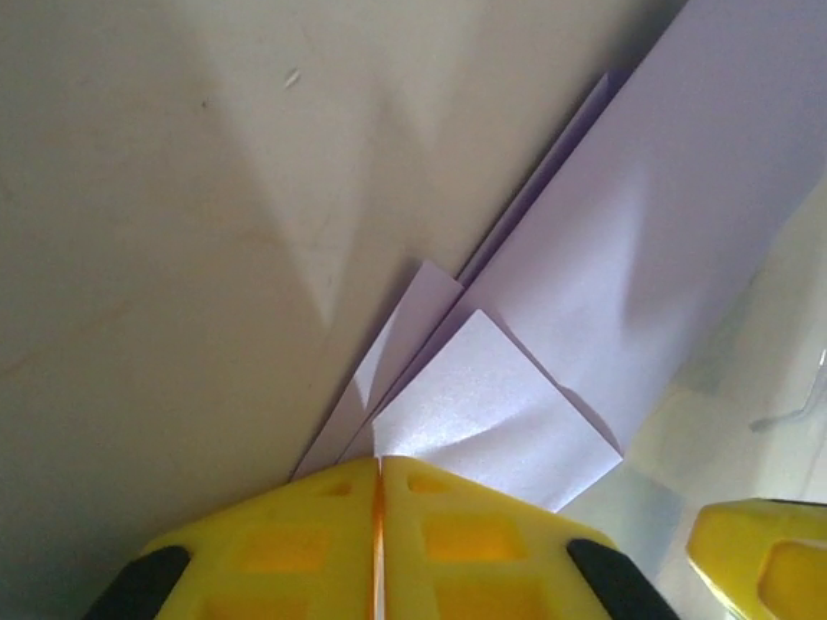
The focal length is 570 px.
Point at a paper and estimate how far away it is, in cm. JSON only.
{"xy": [432, 292], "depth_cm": 9.0}
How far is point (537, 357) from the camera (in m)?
0.115
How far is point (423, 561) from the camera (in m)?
0.060
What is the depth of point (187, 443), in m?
0.070
